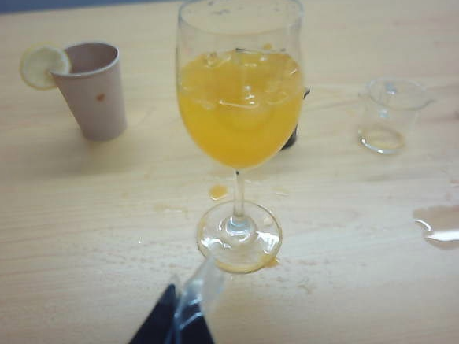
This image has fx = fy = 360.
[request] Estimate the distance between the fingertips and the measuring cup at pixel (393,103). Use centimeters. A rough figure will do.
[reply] 44 cm
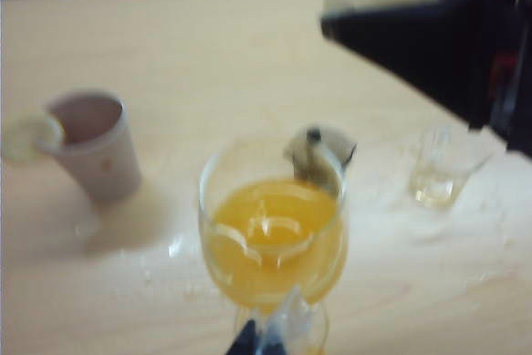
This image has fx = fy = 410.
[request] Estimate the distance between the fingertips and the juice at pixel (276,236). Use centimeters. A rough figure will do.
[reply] 12 cm
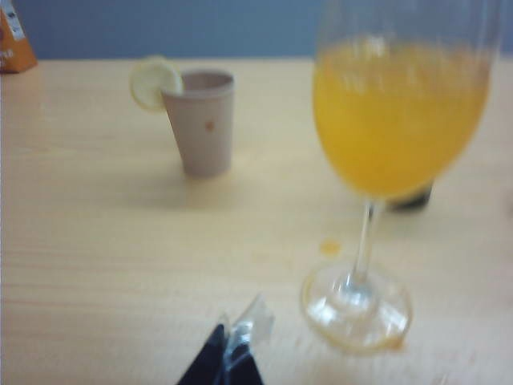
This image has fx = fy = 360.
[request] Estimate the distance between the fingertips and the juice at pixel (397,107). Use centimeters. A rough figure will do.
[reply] 10 cm
